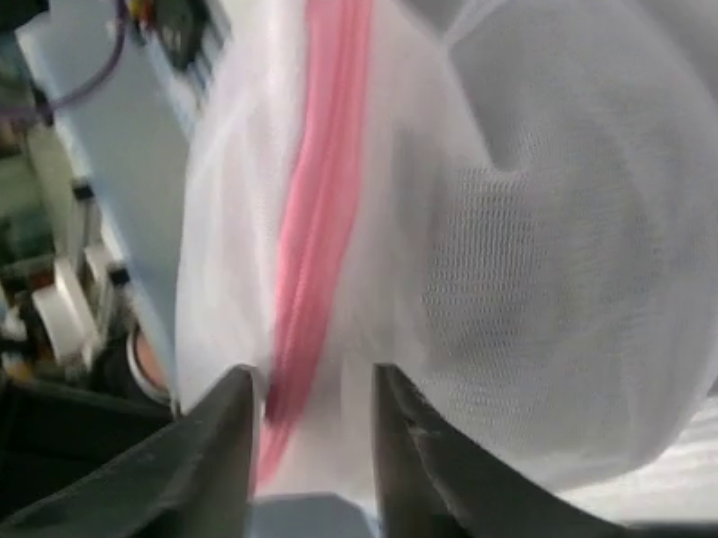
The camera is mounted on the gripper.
Prompt: What's the camera depth reading for the laundry bag at pixel 567,204? Answer in metres.
Response: 0.172 m

Prompt: From this vantage point, how far off is the point at 576,188? Answer in metres.
Response: 0.176 m

Prompt: Does the point at 641,31 appear closer to the camera than the pink zipper at pixel 316,168 in this picture?
Response: no

Prompt: Which has the larger depth value, the point at 98,482 or the point at 673,64?
Response: the point at 673,64

Prompt: Estimate how far the laundry bag at pixel 567,204 lies from the point at 576,188 in the physical scene. Answer in metres.
Response: 0.006 m

Prompt: Which is farther away in this picture, the point at 318,481 or the point at 662,138?
Response: the point at 662,138

